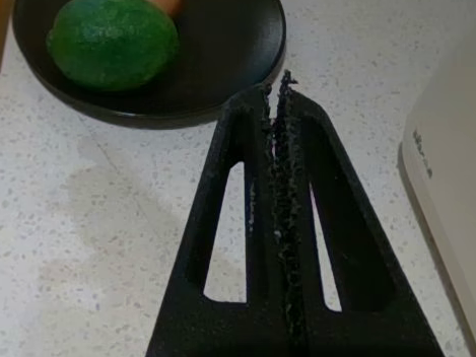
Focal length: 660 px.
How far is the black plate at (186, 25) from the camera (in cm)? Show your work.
Actual span: about 20.0 cm
Edge pixels: (13, 21), (285, 28)
Apparent span = sqrt((285 - 13)^2 + (28 - 21)^2) = 272 px
Distance = focal length * actual span / apparent span = 660 * 20.0 / 272 = 48.5 cm
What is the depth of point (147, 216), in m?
0.405
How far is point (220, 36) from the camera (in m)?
0.495
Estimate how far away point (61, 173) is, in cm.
41.6
